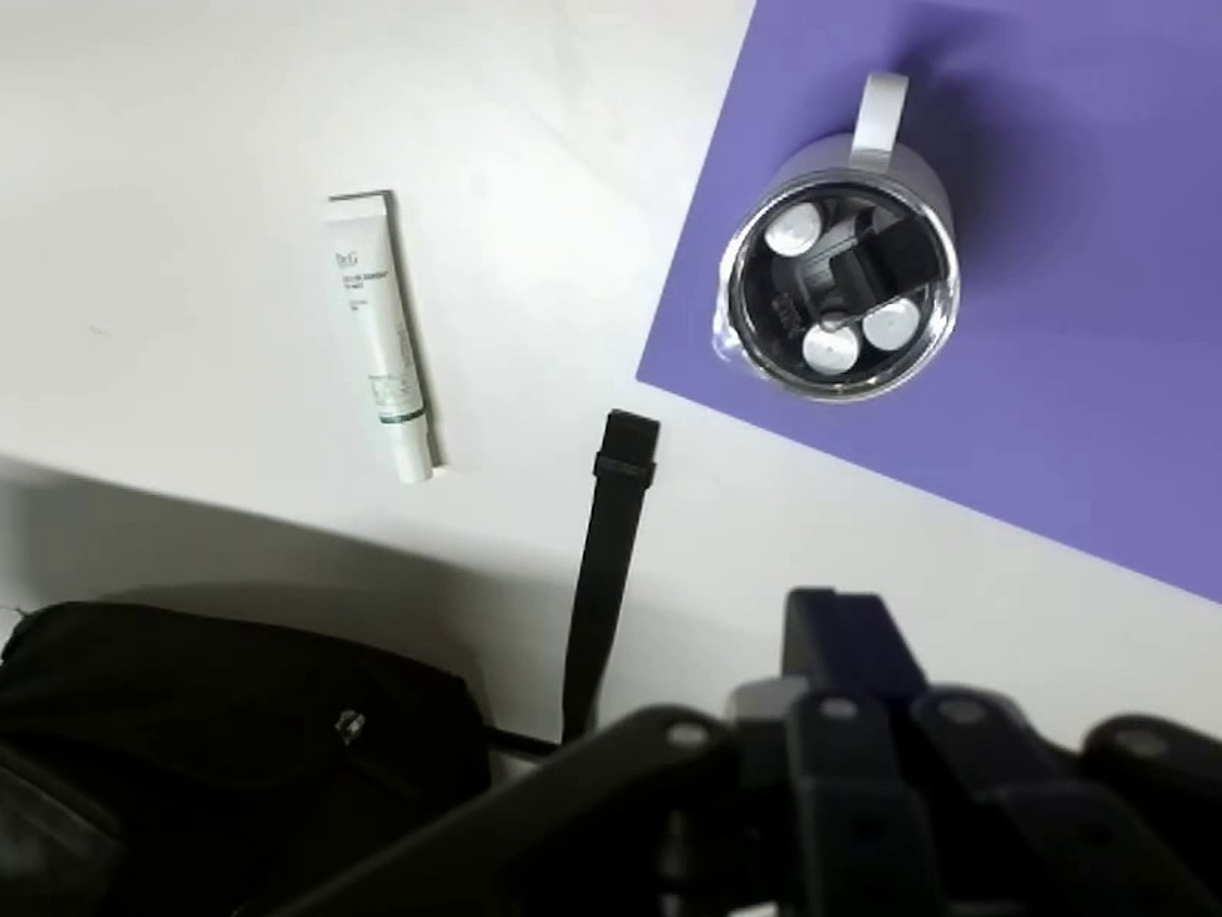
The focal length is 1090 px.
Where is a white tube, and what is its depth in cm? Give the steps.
Pixel: (377, 327)
Edges: (357, 194), (410, 482)
Size in the image = √((410 - 357)² + (482 - 194)²) = 293 px
Actual size ≈ 14.4 cm
Distance from the camera = focal length × actual size / size in the image = 1090 × 14.4 / 293 = 53.6 cm
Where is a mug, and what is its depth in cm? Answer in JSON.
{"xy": [842, 292], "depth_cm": 39.9}
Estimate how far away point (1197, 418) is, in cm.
48.4
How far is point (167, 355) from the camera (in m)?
0.59
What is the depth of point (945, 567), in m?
0.55
